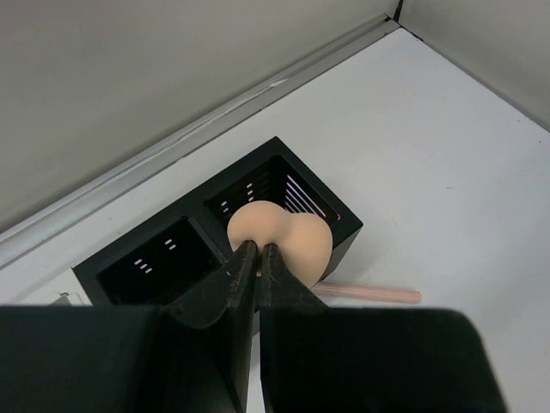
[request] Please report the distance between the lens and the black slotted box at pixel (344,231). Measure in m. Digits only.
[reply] 0.252
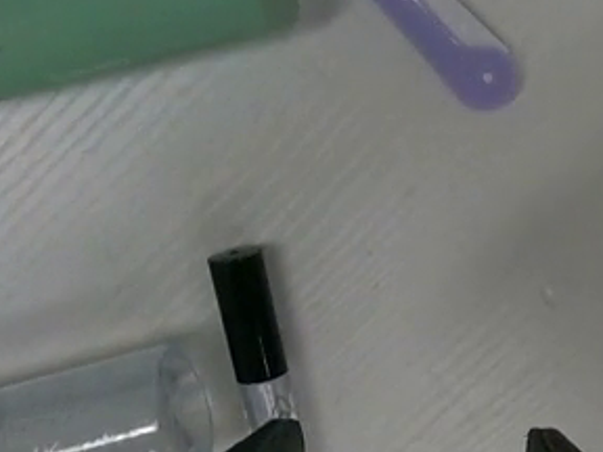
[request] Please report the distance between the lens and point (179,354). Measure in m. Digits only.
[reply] 0.222
